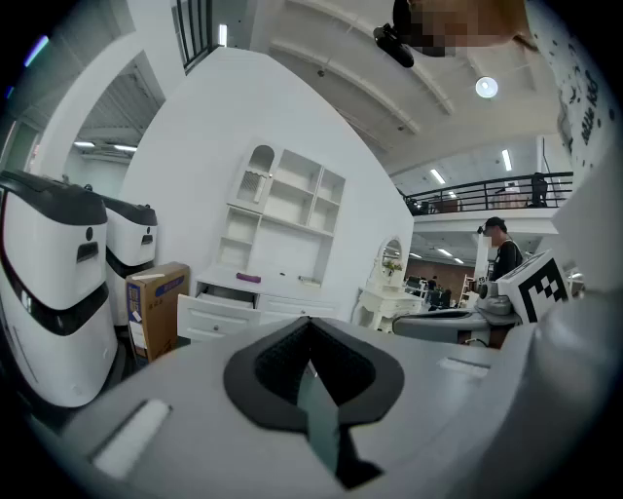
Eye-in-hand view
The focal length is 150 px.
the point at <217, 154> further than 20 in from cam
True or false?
true

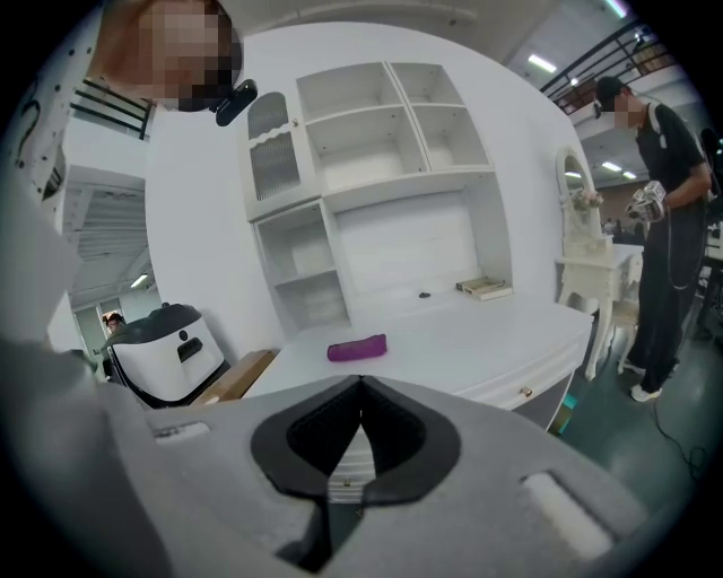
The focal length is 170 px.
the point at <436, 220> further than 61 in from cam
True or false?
false

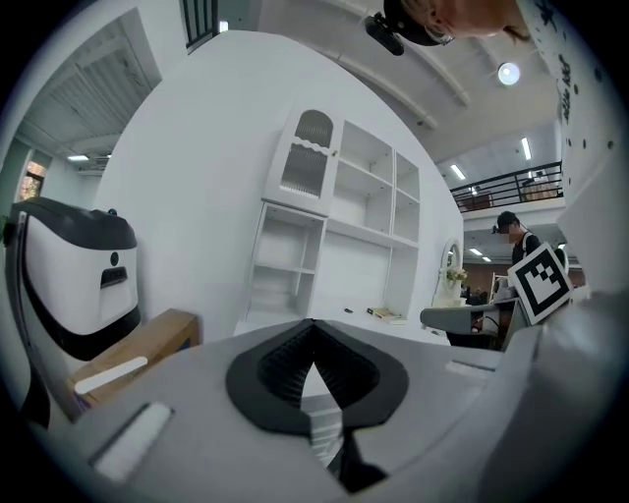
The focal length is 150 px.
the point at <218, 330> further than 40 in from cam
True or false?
false

